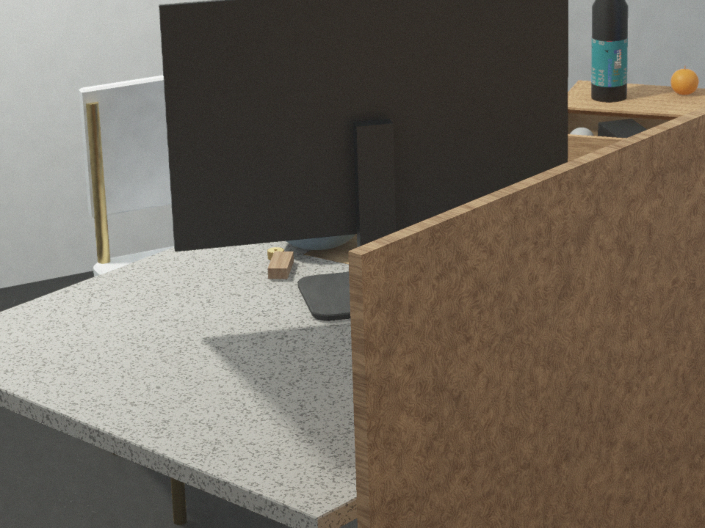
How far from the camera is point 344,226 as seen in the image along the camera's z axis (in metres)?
3.273

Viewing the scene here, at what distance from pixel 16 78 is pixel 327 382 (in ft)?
9.486

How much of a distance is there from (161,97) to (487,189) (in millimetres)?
1524

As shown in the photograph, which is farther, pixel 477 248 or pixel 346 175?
pixel 346 175

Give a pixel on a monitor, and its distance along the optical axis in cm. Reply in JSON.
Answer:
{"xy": [354, 116], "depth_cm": 321.5}

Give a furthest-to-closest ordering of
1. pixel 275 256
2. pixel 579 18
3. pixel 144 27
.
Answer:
pixel 579 18
pixel 144 27
pixel 275 256

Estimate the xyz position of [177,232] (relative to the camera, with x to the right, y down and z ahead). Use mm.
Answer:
(-259, -47, 3222)

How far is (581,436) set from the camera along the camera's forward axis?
9.379ft

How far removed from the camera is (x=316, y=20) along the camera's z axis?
3.153 m

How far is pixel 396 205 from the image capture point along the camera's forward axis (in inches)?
129.03

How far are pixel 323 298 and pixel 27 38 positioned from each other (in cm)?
261.2

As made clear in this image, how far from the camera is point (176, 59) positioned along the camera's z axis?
313.1 cm

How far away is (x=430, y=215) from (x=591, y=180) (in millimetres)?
578

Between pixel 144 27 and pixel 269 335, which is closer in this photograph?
pixel 269 335

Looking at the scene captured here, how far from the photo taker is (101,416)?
2944 mm

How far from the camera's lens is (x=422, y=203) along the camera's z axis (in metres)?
3.285

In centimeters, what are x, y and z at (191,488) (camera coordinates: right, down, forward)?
(-34.9, 48.6, 472.3)

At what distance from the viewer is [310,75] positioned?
3180 mm
